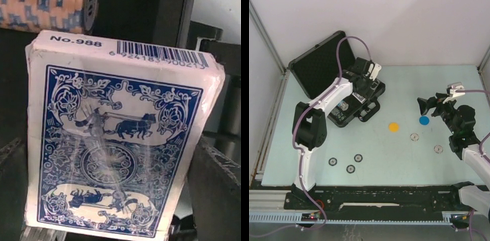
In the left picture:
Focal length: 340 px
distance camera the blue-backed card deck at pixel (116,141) 131 millimeters
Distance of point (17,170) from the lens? 117 millimeters
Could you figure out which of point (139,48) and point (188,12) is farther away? point (188,12)
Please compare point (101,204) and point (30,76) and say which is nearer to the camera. point (30,76)
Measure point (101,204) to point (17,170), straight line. 44 millimeters
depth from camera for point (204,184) 115 millimeters
